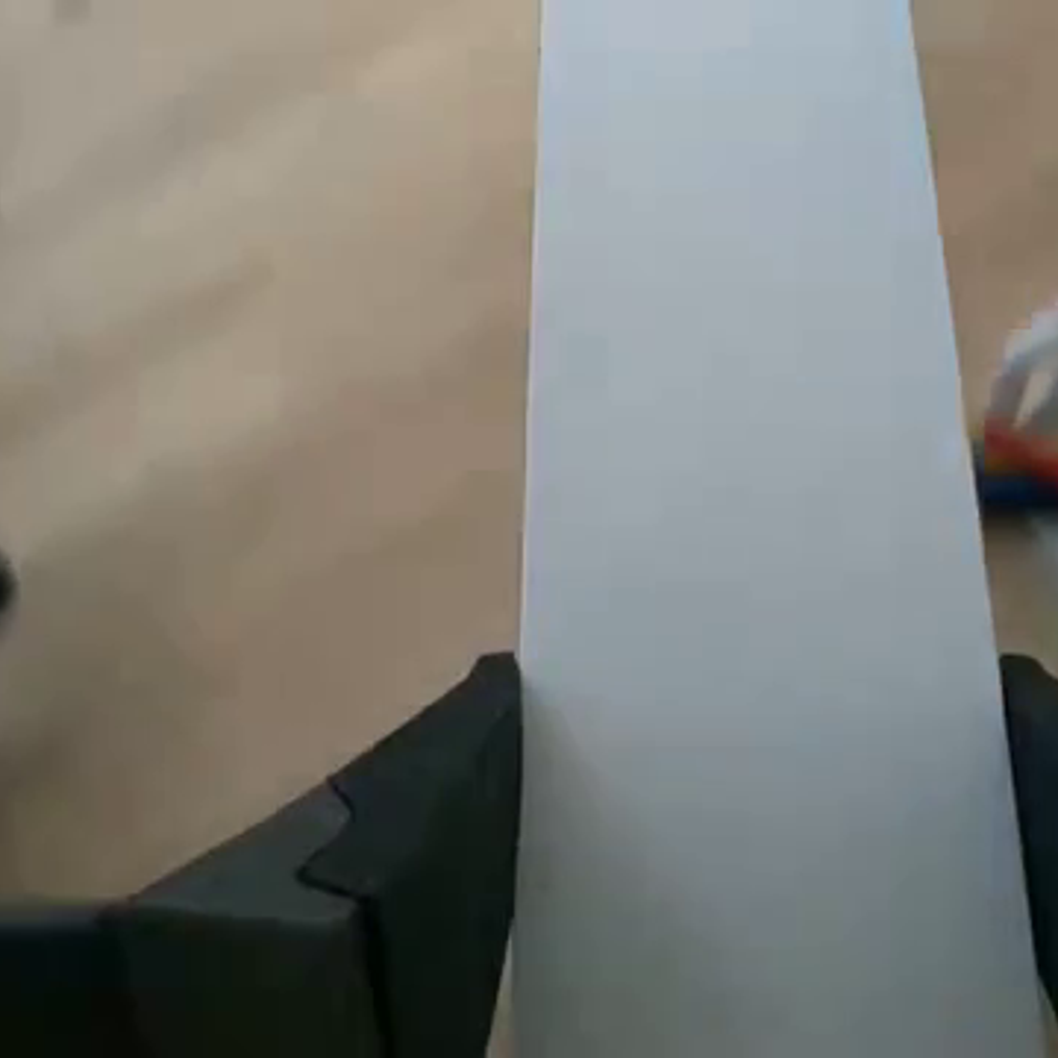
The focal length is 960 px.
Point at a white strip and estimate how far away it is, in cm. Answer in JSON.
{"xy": [777, 897], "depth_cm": 9.2}
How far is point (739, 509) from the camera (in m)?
0.107
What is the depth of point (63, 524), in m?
0.246
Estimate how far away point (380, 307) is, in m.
0.245
